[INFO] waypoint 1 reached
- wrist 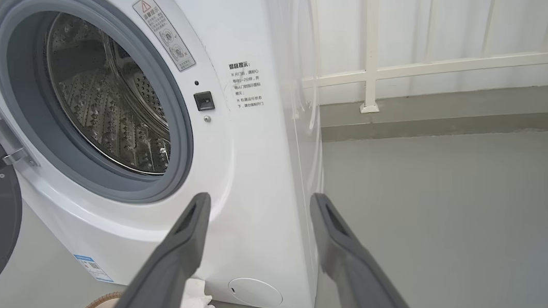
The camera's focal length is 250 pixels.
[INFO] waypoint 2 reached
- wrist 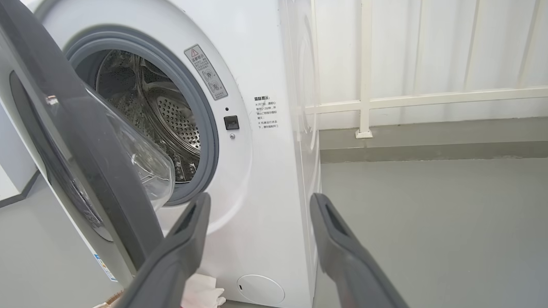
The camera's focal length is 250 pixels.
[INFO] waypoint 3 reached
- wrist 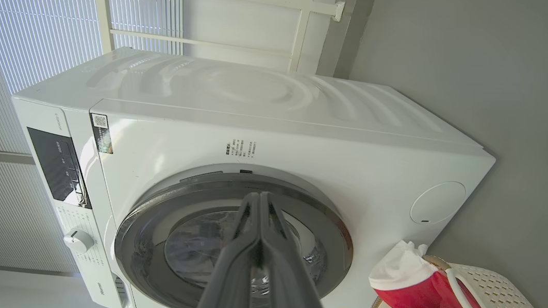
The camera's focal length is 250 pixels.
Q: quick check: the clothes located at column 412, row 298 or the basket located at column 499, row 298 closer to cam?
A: That's the basket.
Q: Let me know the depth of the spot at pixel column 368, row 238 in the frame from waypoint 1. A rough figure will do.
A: Roughly 24 inches from the viewpoint.
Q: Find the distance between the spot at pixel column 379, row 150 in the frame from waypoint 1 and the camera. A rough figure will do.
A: 36 inches or so.
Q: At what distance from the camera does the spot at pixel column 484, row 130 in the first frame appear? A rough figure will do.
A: 36 inches.
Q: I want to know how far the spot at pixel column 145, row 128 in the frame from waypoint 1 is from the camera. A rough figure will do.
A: The camera is 25 inches from the spot at pixel column 145, row 128 in the frame from waypoint 1.
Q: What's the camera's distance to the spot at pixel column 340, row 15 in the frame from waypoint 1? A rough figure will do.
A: Looks like 36 inches.
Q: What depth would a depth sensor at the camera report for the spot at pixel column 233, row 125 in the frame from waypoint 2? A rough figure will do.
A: Close to 15 inches.
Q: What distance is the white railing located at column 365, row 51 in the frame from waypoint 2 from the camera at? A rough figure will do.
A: It's about 39 inches away.
